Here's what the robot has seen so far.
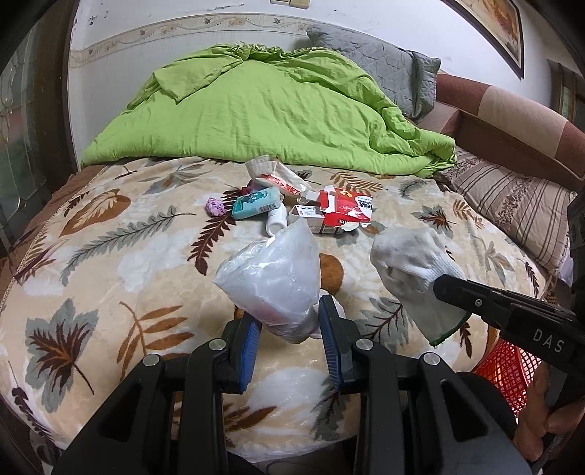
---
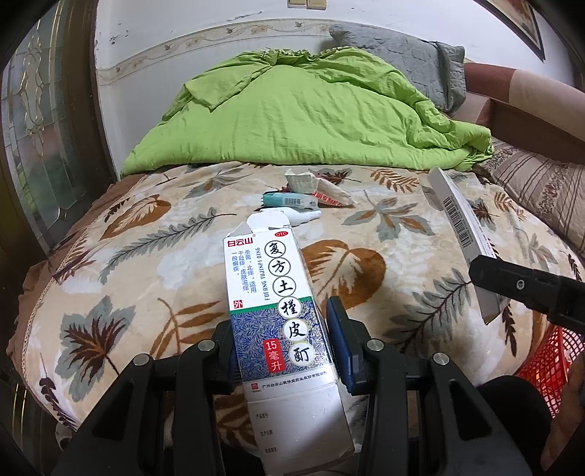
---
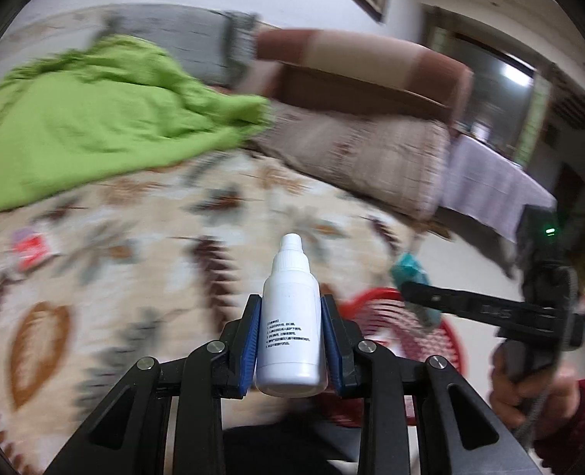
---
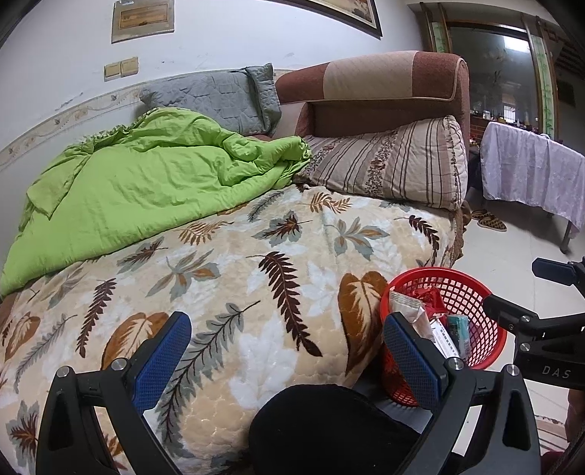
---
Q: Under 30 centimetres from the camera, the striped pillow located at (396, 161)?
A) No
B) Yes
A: A
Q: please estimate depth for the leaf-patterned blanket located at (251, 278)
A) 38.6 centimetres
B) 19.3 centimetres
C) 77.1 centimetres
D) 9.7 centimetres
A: A
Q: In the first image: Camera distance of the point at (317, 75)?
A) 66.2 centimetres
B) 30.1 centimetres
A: A
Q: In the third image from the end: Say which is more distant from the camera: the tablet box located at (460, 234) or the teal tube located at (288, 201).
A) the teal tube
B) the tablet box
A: A
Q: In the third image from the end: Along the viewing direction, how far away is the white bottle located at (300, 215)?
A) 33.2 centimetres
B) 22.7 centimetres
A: A
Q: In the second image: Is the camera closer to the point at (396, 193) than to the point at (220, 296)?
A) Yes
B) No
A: B
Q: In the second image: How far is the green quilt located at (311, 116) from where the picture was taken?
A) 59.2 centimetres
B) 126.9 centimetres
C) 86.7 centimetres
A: A
